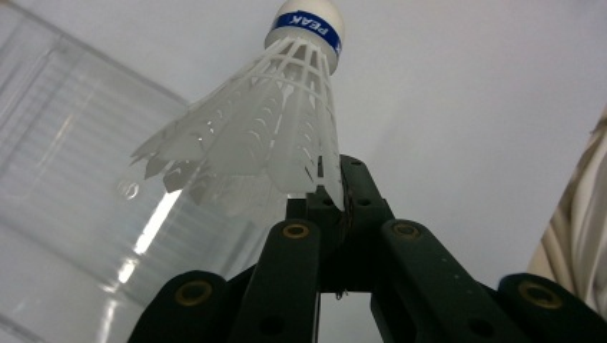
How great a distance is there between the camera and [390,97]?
0.262 m

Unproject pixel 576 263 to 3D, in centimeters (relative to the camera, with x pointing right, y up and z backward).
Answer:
(24.3, -8.2, -27.5)

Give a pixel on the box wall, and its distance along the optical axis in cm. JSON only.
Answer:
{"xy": [65, 165], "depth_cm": 25.3}

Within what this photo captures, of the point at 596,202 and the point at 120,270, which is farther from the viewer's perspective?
the point at 596,202

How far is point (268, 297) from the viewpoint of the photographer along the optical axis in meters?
0.054

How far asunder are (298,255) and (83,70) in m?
0.288

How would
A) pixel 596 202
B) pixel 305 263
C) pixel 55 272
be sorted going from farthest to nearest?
pixel 596 202, pixel 55 272, pixel 305 263

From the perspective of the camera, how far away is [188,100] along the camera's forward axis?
10.21 inches

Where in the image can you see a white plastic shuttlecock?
(265, 129)

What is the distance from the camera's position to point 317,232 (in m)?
0.074

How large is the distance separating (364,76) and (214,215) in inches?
6.70

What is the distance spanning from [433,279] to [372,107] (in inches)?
8.61

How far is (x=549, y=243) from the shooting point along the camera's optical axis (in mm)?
276

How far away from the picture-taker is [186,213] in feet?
0.823

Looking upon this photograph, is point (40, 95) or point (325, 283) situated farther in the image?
point (40, 95)

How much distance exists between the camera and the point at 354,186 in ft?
0.309

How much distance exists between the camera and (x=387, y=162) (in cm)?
25.6

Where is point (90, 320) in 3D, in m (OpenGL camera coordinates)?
(-0.168, -0.118, -0.243)

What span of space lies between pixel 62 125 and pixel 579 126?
17.13 inches
